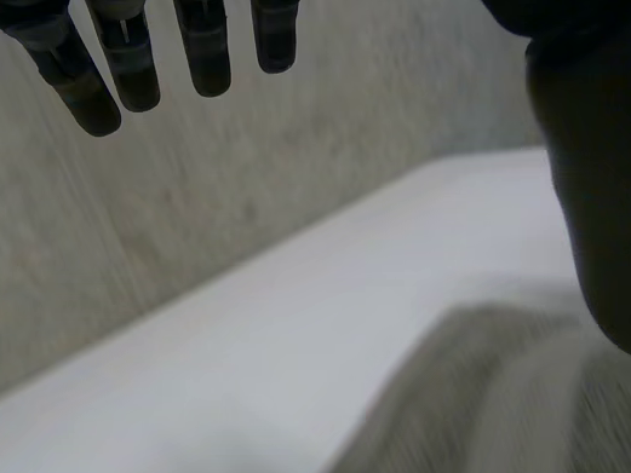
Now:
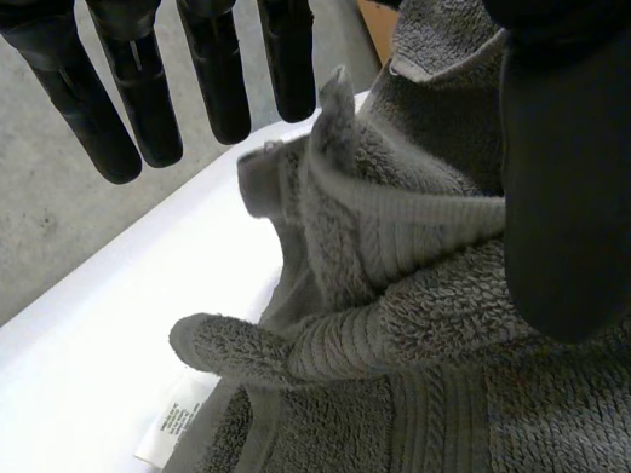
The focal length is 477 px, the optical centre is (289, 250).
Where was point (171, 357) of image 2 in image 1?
[374, 368]
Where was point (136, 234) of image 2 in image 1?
[319, 237]
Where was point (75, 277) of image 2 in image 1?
[263, 263]
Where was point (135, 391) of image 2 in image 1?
[343, 387]
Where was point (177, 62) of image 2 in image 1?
[384, 86]
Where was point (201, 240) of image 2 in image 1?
[392, 264]
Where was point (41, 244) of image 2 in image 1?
[240, 228]
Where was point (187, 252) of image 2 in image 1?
[378, 272]
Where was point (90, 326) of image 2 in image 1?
[288, 314]
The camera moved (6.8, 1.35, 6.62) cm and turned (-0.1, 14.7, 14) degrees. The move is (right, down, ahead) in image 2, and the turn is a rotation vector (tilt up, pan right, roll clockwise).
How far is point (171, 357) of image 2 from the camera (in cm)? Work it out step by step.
Same point in image 1: (374, 368)
Lens distortion: small
Without the rotation = (374, 368) rotated by (0.1, -14.7, -14) degrees = (277, 356)
Shift in x = 277 - 171 = 106 px
Pixels from centre = 277 - 289 = -12 px
Depth = (focal length * move right - pixels from centre * move ahead) / shift = (477 * 6.8 - (-12) * 6.62) / 106 = (3243.6 - (-79.44)) / 106 = 3323.04 / 106 = 31.3 cm
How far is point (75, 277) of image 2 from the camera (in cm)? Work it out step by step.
Same point in image 1: (263, 263)
Lens distortion: small
Without the rotation = (263, 263) rotated by (0.1, -14.7, -14) degrees = (141, 284)
Shift in x = 141 - 75 = 66 px
Pixels from centre = 141 - 289 = -148 px
Depth = (focal length * move right - pixels from centre * move ahead) / shift = (477 * 6.8 - (-148) * 6.62) / 66 = (3243.6 - (-979.76)) / 66 = 4223.36 / 66 = 64.0 cm
